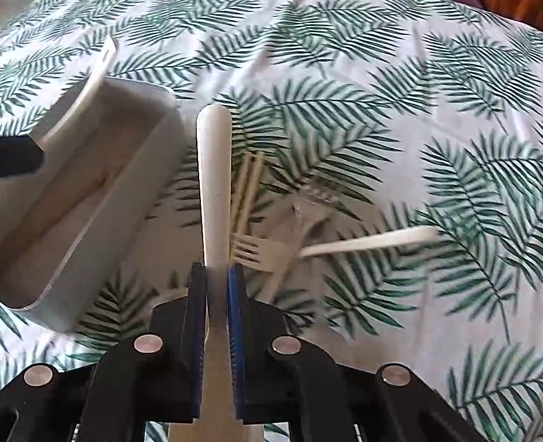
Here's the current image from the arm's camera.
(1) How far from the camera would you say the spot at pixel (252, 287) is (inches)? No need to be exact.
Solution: The spot at pixel (252, 287) sits about 9 in away.
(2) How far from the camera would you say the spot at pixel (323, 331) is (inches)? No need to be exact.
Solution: The spot at pixel (323, 331) sits about 9 in away.
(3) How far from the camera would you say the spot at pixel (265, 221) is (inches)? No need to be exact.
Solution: The spot at pixel (265, 221) sits about 10 in away.
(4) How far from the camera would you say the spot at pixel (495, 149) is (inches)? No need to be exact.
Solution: The spot at pixel (495, 149) sits about 11 in away.
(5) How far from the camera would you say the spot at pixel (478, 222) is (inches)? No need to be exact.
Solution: The spot at pixel (478, 222) sits about 10 in away.
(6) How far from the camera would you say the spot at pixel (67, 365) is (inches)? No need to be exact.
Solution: The spot at pixel (67, 365) sits about 8 in away.
